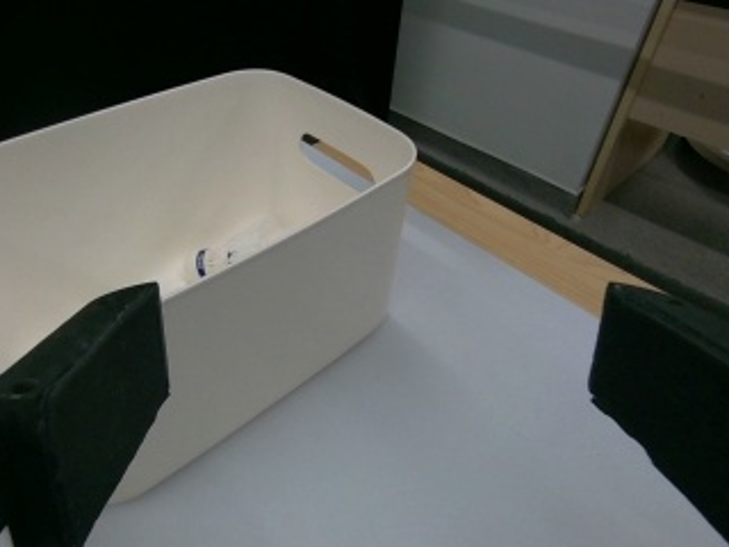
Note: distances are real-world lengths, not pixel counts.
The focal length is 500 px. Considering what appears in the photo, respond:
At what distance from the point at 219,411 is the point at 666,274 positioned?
1.38 meters

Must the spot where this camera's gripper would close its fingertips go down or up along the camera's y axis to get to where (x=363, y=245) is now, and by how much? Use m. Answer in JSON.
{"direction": "up", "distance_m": 0.023}

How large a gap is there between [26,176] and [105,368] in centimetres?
29.7

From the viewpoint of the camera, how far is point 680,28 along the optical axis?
1.13 metres

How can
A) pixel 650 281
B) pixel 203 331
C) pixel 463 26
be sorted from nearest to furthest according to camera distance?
1. pixel 203 331
2. pixel 650 281
3. pixel 463 26

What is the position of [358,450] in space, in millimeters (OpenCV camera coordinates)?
(-4, 111, 311)

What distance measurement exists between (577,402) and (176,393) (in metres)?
0.26

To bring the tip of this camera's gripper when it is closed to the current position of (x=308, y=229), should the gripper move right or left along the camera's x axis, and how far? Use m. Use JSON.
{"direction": "left", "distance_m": 0.029}

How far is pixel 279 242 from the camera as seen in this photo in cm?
22.8

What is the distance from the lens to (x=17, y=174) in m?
0.29

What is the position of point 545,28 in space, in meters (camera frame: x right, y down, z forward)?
(0.464, -0.631, 1.297)

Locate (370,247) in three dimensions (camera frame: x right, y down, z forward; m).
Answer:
(0.003, -0.015, 0.294)

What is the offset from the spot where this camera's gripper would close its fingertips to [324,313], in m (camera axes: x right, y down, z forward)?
(-0.026, 0.018, 0.187)

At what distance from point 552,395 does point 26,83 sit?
991 mm

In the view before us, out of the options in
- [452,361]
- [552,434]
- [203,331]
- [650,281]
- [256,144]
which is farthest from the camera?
[650,281]

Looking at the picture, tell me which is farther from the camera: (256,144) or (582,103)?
(582,103)

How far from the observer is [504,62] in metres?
1.42

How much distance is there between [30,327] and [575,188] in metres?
1.45

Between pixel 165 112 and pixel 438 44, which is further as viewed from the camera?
pixel 438 44

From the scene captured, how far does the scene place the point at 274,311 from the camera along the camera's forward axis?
25.9 cm

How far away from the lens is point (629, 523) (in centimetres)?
28.9

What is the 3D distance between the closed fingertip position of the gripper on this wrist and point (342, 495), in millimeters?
217

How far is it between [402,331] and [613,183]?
1.45 metres

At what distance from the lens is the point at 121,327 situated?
74 mm

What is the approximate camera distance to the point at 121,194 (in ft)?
1.15

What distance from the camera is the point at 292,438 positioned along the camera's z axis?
0.31 metres

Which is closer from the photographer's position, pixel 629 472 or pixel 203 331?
pixel 203 331
